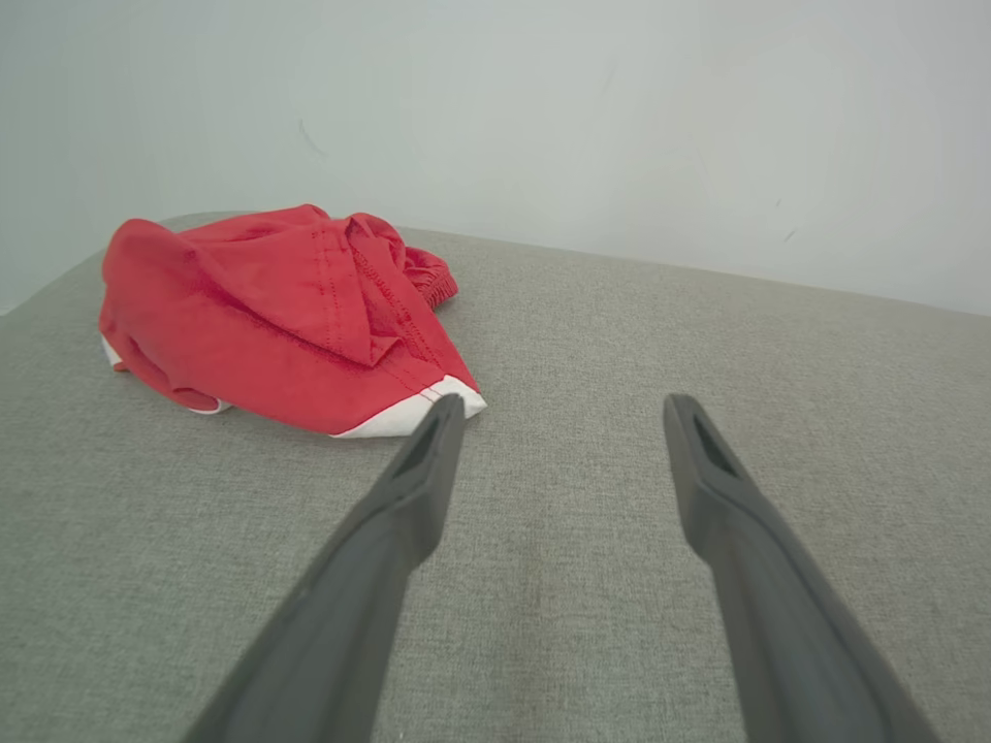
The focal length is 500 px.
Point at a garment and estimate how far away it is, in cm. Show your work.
Position in the image: (267, 318)
Endpoints: (101, 332), (435, 316)
Span in pixels = √((435 - 101)² + (332 - 316)²) = 334 px
Real span ≈ 14.9 cm
Depth = focal length · real span / span in pixels = 500 · 14.9 / 334 = 22.3 cm
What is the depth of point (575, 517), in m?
0.21
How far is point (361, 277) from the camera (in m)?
0.25
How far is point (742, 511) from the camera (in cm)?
7.4
